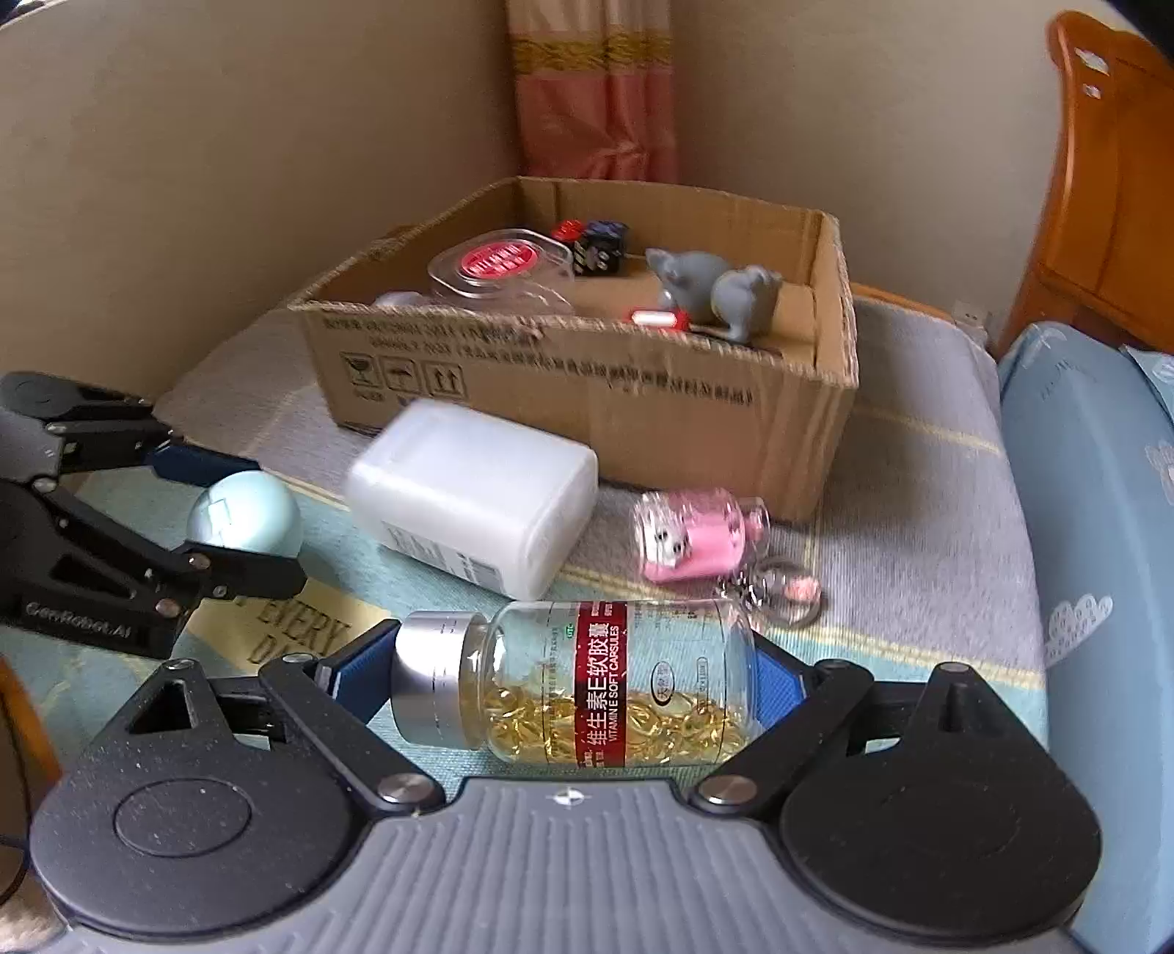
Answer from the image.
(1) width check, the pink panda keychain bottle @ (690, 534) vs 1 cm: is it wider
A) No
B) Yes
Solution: B) Yes
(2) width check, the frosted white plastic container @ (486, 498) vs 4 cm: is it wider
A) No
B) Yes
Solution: B) Yes
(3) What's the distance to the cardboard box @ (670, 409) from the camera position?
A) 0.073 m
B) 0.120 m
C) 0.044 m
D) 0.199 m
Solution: D) 0.199 m
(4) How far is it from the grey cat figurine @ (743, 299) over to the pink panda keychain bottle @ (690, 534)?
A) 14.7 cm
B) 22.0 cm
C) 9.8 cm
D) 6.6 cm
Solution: A) 14.7 cm
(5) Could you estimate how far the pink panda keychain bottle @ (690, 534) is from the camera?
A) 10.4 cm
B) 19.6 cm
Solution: B) 19.6 cm
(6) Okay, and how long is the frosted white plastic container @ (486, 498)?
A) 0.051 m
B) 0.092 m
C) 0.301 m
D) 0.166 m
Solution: B) 0.092 m
